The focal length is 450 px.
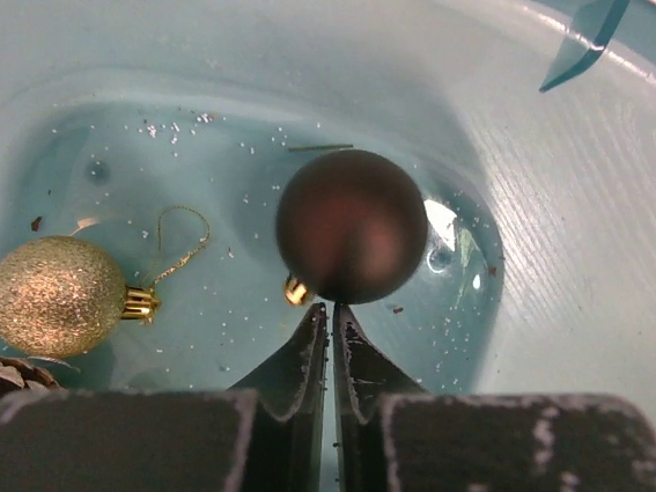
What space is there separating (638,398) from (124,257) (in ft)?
0.726

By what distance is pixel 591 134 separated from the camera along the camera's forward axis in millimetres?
174

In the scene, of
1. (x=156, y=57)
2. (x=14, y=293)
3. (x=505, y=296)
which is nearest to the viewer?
(x=14, y=293)

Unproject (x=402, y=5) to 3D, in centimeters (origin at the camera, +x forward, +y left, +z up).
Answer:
(16.1, -2.6, 8.5)

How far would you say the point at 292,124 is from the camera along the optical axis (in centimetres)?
15.9

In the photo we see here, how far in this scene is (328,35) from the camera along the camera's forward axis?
0.525 ft

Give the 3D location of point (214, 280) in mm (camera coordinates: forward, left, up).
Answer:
(168, 42, -13)

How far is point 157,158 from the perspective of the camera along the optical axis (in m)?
0.159

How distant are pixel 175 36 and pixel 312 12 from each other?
0.156 ft

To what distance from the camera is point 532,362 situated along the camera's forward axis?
18.6 centimetres

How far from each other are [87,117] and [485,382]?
0.589ft

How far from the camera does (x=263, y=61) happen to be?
155 millimetres

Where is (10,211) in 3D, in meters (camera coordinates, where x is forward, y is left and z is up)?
(0.157, 0.110, 0.012)

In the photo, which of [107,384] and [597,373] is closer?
[107,384]

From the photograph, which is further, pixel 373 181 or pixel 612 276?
pixel 612 276

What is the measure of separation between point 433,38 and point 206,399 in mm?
163

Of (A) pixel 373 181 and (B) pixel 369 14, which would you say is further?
(B) pixel 369 14

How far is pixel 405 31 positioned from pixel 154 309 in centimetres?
13.5

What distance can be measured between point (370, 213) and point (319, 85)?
55 millimetres

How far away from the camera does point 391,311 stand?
176 millimetres

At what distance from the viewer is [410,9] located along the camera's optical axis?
162mm

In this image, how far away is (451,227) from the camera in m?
0.173

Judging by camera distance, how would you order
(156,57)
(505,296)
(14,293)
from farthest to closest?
(505,296) > (156,57) > (14,293)
